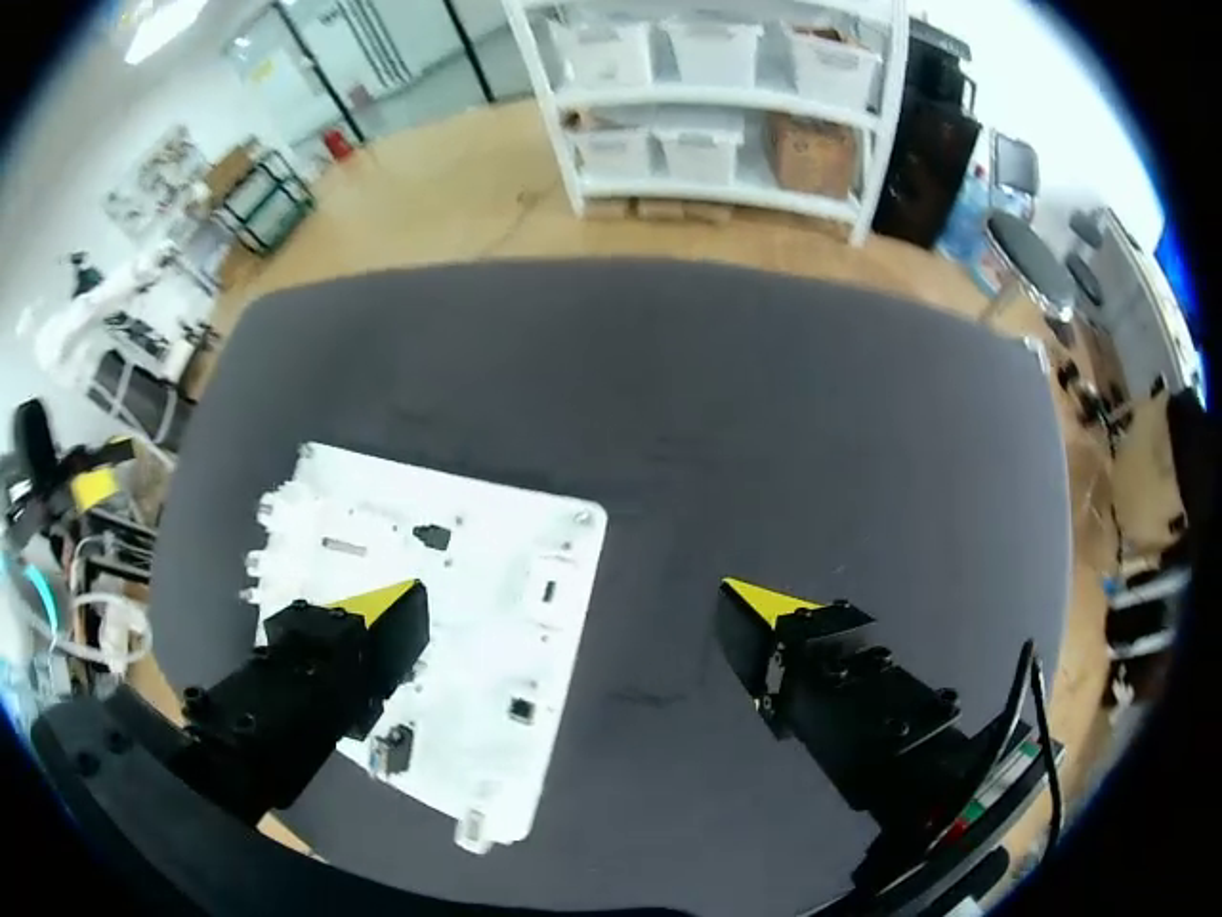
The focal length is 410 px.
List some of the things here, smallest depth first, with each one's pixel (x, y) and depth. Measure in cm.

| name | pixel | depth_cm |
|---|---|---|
| white plastic board | [508, 574] | 24.6 |
| brown cardboard box | [808, 155] | 87.9 |
| white plastic bin | [697, 146] | 97.5 |
| white metal shelf | [755, 184] | 106.9 |
| white plastic bin | [625, 151] | 107.2 |

